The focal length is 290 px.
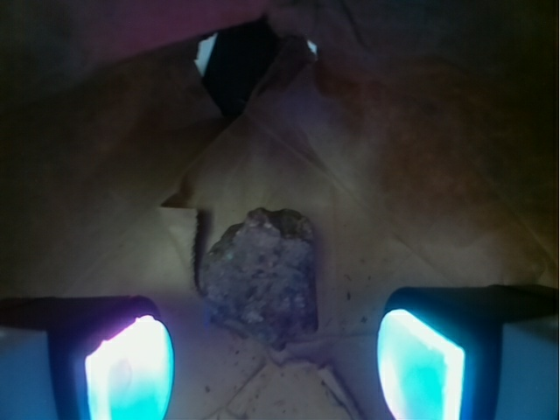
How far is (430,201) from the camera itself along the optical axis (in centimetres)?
9.1

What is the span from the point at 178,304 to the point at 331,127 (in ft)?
0.240

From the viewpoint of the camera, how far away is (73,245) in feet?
0.289

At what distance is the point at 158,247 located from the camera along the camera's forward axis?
3.51 inches

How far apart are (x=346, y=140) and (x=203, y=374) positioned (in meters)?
0.085

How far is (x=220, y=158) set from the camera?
9.2 centimetres

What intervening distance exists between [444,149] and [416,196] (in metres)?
0.019

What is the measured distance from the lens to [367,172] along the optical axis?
0.092 metres

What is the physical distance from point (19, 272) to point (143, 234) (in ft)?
0.139

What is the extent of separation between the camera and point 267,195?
3.55 inches

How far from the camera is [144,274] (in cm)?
8.8

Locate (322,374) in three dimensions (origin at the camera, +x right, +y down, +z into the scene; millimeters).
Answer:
(17, 48, 84)

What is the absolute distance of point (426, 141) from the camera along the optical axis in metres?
0.093

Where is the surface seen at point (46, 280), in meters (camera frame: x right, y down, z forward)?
(-0.069, 0.021, 0.086)

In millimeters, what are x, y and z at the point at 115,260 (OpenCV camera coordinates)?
(-46, 14, 88)

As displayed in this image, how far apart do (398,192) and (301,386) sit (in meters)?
0.067

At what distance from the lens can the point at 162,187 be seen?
91mm
